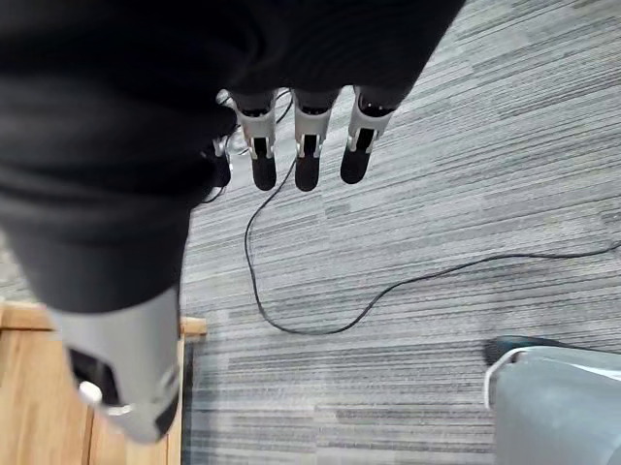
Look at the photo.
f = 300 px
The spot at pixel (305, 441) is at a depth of 60 centimetres.
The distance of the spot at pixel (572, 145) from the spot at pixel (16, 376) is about 93 centimetres.
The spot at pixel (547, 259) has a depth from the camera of 52 centimetres.
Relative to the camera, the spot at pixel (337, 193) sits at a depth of 72 centimetres.
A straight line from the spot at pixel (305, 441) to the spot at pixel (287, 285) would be 32 centimetres long.
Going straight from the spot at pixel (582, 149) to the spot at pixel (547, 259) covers 22 centimetres.
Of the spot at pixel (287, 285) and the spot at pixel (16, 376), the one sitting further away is the spot at pixel (287, 285).
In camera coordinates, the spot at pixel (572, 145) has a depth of 55 centimetres.
